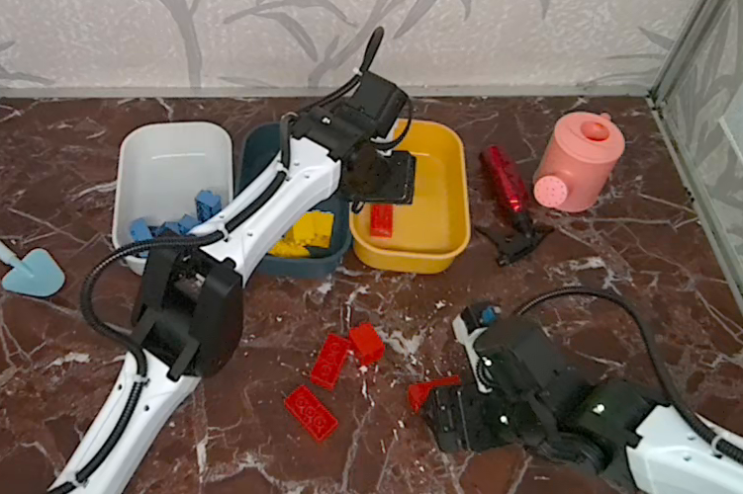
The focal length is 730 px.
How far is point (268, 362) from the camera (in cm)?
93.1
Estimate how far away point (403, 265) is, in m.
1.007
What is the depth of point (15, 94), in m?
1.250
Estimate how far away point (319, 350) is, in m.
0.932
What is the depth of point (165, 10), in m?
1.150
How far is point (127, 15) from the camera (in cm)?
115.6
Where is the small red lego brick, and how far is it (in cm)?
(368, 346), 91.9 cm
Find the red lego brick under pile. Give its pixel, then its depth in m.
(320, 423), 0.863 m
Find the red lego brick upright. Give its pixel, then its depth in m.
(334, 351), 0.918 m
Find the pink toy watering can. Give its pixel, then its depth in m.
(583, 150), 1.002 m
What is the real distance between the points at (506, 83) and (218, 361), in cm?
80.9
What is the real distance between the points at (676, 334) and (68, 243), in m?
0.836
